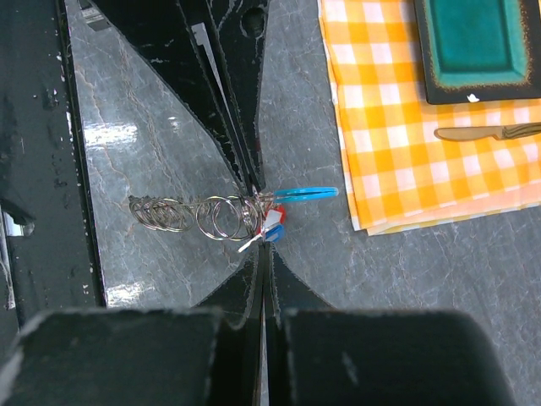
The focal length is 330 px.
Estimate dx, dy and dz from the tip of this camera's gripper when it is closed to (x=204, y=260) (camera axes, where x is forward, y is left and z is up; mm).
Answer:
(169, 60, -34)

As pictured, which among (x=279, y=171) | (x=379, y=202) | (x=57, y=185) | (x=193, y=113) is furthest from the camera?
(x=379, y=202)

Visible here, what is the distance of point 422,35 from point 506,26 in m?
0.148

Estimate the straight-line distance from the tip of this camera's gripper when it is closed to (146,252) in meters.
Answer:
0.192

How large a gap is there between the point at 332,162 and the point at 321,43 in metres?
0.134

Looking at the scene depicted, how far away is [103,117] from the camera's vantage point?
0.981ft

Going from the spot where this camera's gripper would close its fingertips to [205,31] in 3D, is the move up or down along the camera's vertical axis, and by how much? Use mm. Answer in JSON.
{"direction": "up", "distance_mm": 70}

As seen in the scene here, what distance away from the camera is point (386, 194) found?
37.4 centimetres

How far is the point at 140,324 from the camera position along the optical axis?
34 millimetres

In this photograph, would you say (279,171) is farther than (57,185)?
Yes

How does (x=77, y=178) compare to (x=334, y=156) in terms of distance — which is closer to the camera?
(x=77, y=178)

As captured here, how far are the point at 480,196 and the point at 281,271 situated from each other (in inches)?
15.86

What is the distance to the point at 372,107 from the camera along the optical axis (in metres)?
0.374

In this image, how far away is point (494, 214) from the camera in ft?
1.394

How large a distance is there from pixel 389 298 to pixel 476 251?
0.460 ft

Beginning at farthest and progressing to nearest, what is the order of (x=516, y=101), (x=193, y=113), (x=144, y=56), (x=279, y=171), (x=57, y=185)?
(x=516, y=101) → (x=279, y=171) → (x=57, y=185) → (x=193, y=113) → (x=144, y=56)

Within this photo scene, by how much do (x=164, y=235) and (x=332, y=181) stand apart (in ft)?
0.602

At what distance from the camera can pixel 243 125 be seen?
12.4cm

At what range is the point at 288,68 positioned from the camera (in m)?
0.353

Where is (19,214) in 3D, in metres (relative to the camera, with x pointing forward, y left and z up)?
(0.274, 0.209, -0.009)

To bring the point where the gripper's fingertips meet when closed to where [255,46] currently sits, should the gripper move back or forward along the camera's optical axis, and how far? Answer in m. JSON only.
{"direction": "back", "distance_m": 0.048}

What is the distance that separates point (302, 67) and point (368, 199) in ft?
0.528

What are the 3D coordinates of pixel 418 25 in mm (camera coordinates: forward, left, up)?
(381, -174, 207)

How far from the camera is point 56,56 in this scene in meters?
0.289

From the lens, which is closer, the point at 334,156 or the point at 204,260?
the point at 204,260

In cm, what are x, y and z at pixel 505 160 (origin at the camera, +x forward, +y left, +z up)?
(42.9, -31.1, 5.7)

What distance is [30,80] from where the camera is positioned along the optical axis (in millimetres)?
282
